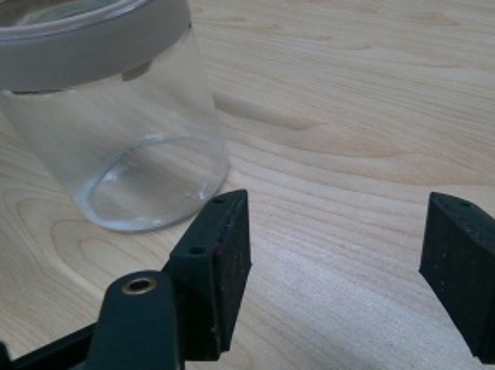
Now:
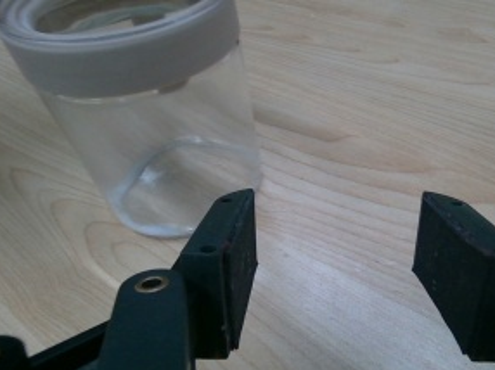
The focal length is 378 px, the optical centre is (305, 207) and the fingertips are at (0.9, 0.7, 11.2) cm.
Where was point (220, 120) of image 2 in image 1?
[181, 110]
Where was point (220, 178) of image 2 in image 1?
[188, 171]
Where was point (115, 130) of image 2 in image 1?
[71, 124]
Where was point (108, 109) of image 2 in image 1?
[60, 102]
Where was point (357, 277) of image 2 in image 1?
[322, 263]
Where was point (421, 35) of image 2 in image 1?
[392, 20]
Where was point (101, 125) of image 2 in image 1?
[55, 119]
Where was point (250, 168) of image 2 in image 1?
[217, 159]
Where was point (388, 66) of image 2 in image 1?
[359, 52]
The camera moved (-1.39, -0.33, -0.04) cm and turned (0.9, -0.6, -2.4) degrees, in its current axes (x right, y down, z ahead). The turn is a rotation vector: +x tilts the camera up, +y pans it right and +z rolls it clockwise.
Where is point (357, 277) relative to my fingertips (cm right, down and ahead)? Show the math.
In image 1: (322, 263)
Lens distortion: small
With the camera's turn undone = (322, 263) rotated by (-0.9, 0.6, 2.4) degrees = (324, 270)
Parallax in x = 324 − 357 = -33 px
Pixels from centre = 324 − 305 = 19 px
Depth = (focal length × move right − pixels from centre × move ahead) ÷ parallax = (378 × (-1.39) − 19 × (-0.04)) ÷ (-33) = (-525.42 − (-0.76)) ÷ (-33) = -524.66 ÷ (-33) = 15.9 cm
Right of the camera = (x − centre x) × depth ÷ focal length = (357 − 305) × 15.9 ÷ 378 = 2.2 cm
Down from the camera = (y − centre y) × depth ÷ focal length = (277 − 207) × 15.9 ÷ 378 = 2.9 cm
From the fingertips = (right, down, depth) − fingertips = (2.2, 2.9, 15.9) − (0.9, 0.7, 11.2) = (1.3, 2.2, 4.7) cm
Would the fingertips close on that exact spot? no
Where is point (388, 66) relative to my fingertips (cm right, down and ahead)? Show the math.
In image 1: (359, 52)
Lens distortion: small
With the camera's turn undone = (359, 52) rotated by (-0.9, 0.6, 2.4) degrees = (369, 61)
Parallax in x = 369 − 388 = -19 px
Pixels from centre = 369 − 305 = 64 px
Depth = (focal length × move right − pixels from centre × move ahead) ÷ parallax = (378 × (-1.39) − 64 × (-0.04)) ÷ (-19) = (-525.42 − (-2.56)) ÷ (-19) = -522.86 ÷ (-19) = 27.5 cm
Right of the camera = (x − centre x) × depth ÷ focal length = (388 − 305) × 27.5 ÷ 378 = 6.0 cm
Down from the camera = (y − centre y) × depth ÷ focal length = (66 − 207) × 27.5 ÷ 378 = -10.3 cm
From the fingertips = (right, down, depth) − fingertips = (6.0, -10.3, 27.5) − (0.9, 0.7, 11.2) = (5.1, -11.0, 16.3) cm
Would the fingertips close on that exact spot? no
